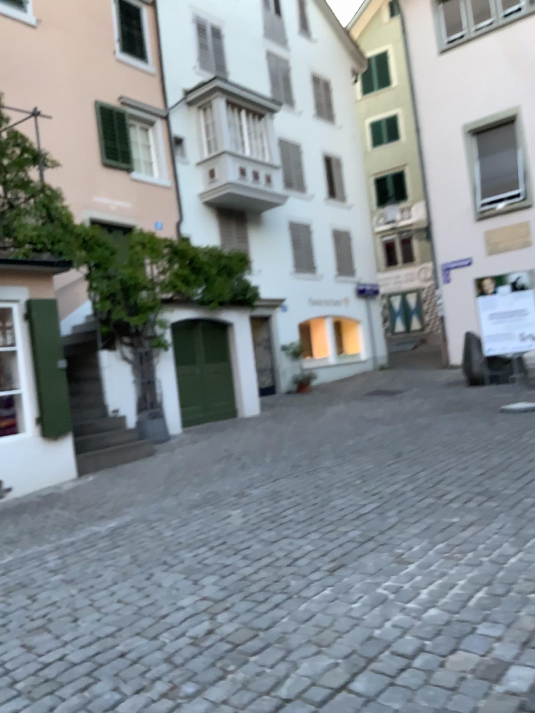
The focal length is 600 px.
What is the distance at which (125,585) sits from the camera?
12.3 ft

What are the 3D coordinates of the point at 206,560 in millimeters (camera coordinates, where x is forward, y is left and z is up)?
(3982, 399, -1403)

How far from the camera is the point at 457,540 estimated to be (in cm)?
384

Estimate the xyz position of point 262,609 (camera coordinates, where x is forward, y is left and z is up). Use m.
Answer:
(3.14, 0.02, -1.37)

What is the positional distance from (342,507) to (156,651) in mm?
2347

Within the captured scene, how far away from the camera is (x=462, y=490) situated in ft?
15.9

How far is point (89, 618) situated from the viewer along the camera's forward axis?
3.32m

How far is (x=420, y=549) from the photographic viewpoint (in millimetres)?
3770

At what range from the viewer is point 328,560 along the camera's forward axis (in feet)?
12.3

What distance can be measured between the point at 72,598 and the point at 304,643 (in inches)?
64.0

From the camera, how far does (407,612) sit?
2.93 metres

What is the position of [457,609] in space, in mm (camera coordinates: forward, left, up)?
(2904, -924, -1266)

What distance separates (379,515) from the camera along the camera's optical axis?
4555 millimetres

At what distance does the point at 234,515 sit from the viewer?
4938 mm
